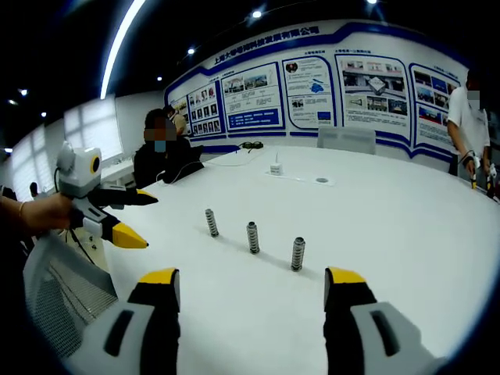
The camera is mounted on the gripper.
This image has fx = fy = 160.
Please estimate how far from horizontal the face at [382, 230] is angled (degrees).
approx. 0°
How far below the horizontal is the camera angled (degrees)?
approx. 23°
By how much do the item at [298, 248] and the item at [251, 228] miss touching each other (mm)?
approx. 64 mm
